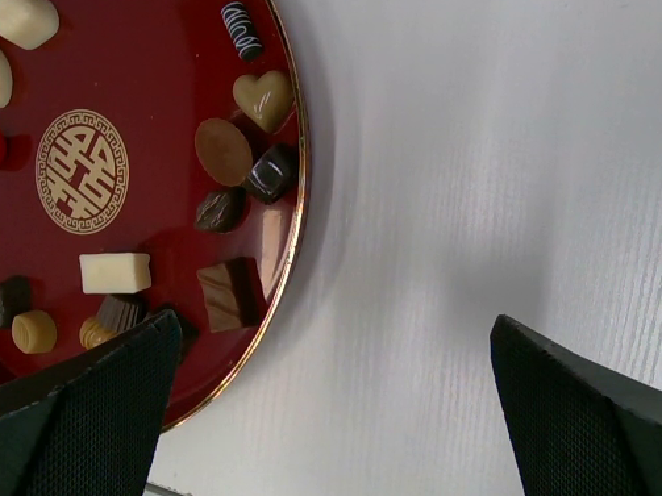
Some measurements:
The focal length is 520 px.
How far is pixel x=99, y=375 from me, looking through this camera? (in cm)
=> 10.1 cm
I wonder if pixel x=632, y=332 is further away from the camera than pixel x=370, y=198. Reply YES or NO.
=> NO
how far away is pixel x=527, y=253 from pixel x=370, y=198
(in cm)
=> 7.2 cm
Which one is more in the foreground, pixel x=344, y=74 or pixel x=7, y=415?
=> pixel x=7, y=415
Camera-to-pixel x=538, y=309 range? (in cm)
=> 21.2 cm
How far is pixel x=344, y=74 from pixel x=538, y=309? (in cm)
=> 13.5 cm
how far between pixel x=7, y=415 and pixel x=99, y=375
(in cm)
=> 2.5 cm
Along the viewing direction, how far away is pixel x=527, y=253? (in cm)
=> 21.3 cm
